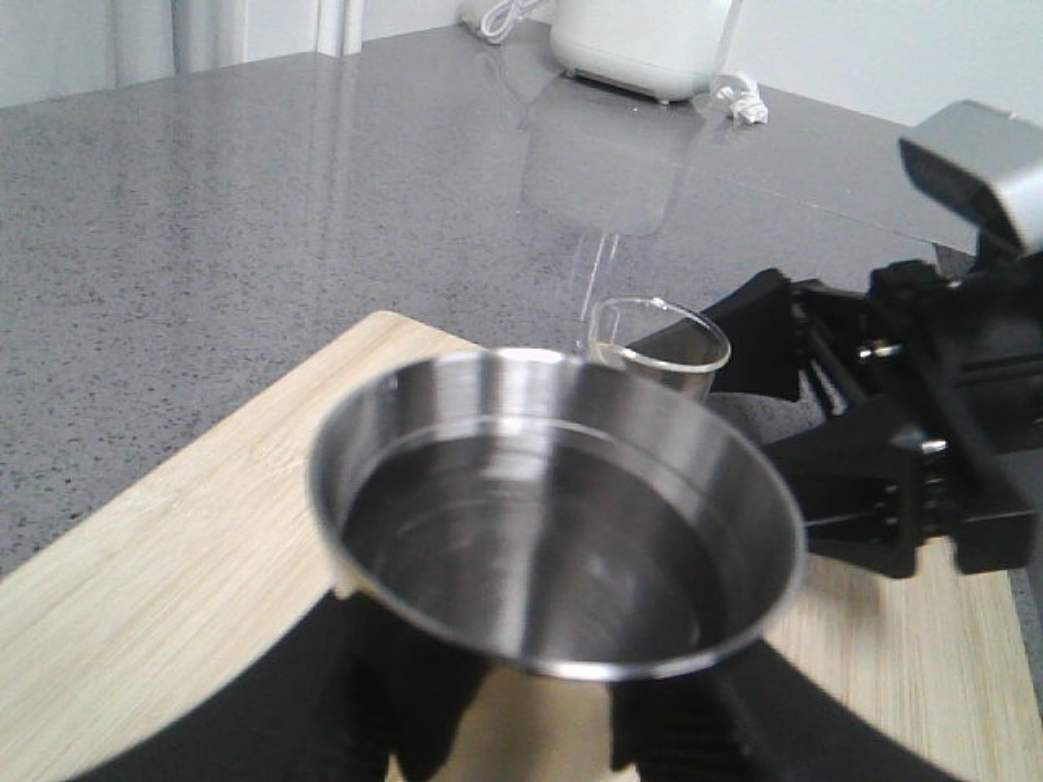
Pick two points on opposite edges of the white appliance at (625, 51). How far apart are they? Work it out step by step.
Actual size: about 20.6 cm
Edges: (553, 51), (724, 51)
Size in pixels = 724 - 553 = 171 px
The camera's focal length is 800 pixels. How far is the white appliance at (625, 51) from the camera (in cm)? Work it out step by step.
Distance from the camera = focal length * actual size / size in pixels = 800 * 20.6 / 171 = 96.4 cm
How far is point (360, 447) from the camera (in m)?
0.09
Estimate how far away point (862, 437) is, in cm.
23.1
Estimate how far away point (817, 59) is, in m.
1.20
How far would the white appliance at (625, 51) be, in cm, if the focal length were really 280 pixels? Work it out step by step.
Distance from the camera = focal length * actual size / size in pixels = 280 * 20.6 / 171 = 33.7 cm
